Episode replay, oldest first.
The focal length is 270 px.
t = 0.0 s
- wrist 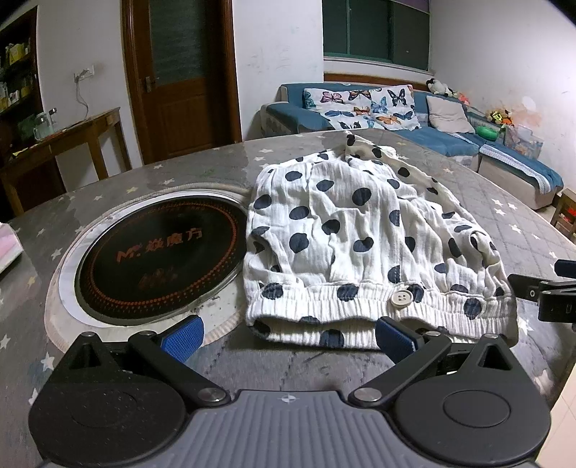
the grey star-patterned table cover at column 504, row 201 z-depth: 35.9cm
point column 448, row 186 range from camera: 39.3cm
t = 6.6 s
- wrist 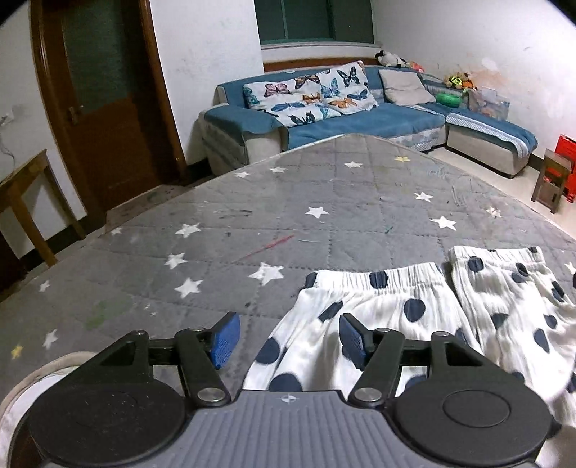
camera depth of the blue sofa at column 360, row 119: 169.4cm
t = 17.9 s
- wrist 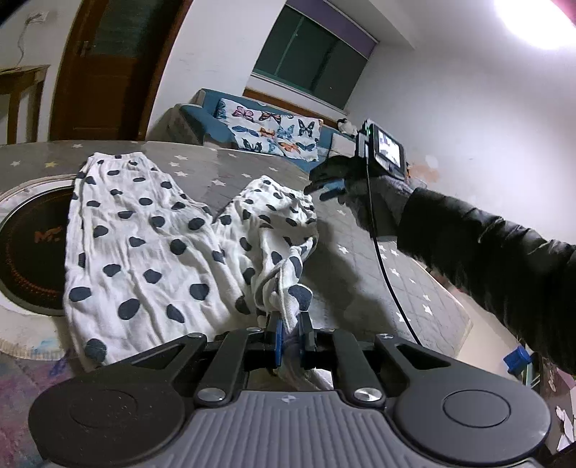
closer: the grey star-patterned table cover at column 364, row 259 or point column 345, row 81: The grey star-patterned table cover at column 364, row 259
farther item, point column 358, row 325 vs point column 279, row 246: Point column 279, row 246
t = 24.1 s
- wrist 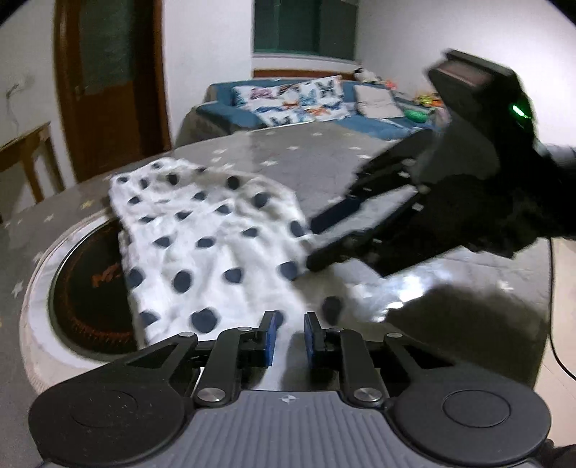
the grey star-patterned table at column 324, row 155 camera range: 49.1cm
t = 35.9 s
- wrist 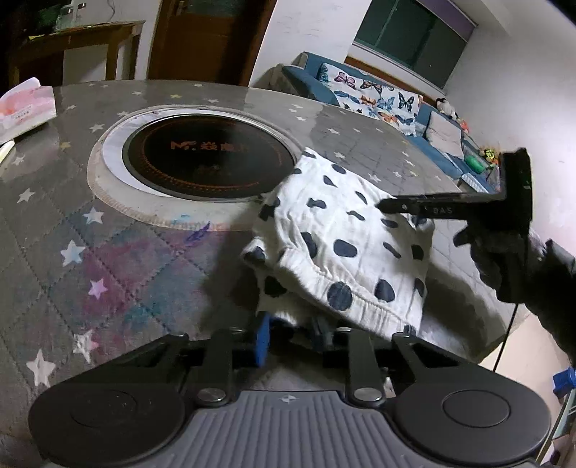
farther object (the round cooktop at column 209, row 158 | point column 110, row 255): The round cooktop at column 209, row 158
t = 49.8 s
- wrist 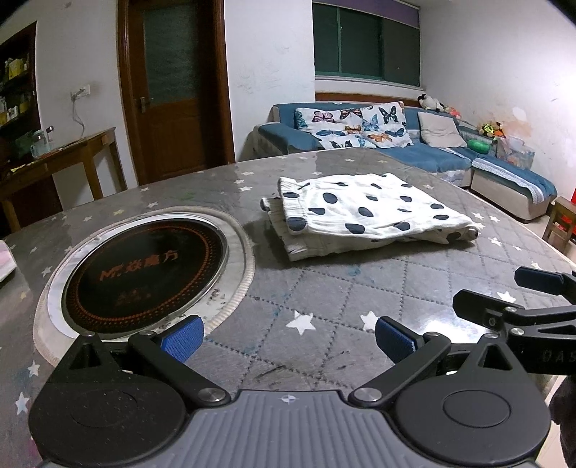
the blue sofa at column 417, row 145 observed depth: 228.5cm
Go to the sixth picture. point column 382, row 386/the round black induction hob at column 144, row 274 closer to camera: Point column 382, row 386
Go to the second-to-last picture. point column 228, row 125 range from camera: 38.0cm
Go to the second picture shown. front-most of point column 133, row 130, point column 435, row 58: Point column 133, row 130
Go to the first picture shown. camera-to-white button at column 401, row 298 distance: 19.3cm
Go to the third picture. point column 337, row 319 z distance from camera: 29.5cm
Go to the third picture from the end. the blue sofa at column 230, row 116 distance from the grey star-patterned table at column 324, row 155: 114.7cm
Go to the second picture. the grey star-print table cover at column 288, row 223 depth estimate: 27.8cm
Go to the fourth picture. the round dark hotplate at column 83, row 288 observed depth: 21.8cm
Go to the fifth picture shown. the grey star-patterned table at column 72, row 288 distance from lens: 14.3cm
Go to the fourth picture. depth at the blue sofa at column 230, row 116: 137.5cm
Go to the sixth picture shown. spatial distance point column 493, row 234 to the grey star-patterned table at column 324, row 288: 29.5cm
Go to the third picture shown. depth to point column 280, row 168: 70.7cm
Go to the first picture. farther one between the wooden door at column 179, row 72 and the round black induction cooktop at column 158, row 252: The wooden door
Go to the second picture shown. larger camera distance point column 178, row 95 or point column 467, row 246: Point column 178, row 95
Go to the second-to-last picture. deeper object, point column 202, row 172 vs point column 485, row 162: Point column 485, row 162
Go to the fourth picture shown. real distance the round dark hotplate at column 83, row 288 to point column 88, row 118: 222.5cm
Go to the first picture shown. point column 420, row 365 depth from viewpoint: 7.2cm
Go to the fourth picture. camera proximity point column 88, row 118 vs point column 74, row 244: Point column 74, row 244
